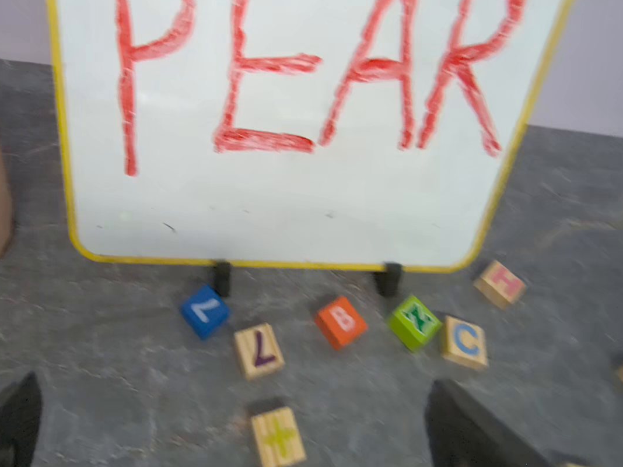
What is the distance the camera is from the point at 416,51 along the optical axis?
29.2 centimetres

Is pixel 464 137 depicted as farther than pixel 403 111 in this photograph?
Yes

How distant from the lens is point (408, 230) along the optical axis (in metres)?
0.370

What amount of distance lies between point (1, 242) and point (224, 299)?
193 mm

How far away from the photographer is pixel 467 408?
9.6cm

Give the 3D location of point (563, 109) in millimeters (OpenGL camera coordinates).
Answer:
(328, 162, -607)

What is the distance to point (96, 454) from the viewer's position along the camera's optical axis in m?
0.254

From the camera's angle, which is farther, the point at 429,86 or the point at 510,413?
the point at 510,413

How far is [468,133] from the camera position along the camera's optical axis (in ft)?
1.108

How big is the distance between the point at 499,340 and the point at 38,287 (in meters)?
0.397

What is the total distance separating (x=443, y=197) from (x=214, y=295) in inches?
8.10

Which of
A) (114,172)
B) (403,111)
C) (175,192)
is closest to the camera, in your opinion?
(114,172)

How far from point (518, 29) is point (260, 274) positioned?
262 mm

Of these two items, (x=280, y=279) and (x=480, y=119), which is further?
(x=280, y=279)

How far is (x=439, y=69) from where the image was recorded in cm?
30.4

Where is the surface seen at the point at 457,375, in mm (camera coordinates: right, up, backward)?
(112, -105, -373)

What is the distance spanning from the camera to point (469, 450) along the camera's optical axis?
93mm

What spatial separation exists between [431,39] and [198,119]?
172mm

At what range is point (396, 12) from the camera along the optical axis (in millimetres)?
273

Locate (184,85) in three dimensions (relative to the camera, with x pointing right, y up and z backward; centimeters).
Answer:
(-8.8, 9.6, -25.3)

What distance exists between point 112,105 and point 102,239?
0.106 metres

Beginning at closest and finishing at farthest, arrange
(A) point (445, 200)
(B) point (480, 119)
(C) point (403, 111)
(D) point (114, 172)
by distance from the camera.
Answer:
(D) point (114, 172) < (C) point (403, 111) < (B) point (480, 119) < (A) point (445, 200)

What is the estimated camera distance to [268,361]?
0.310m
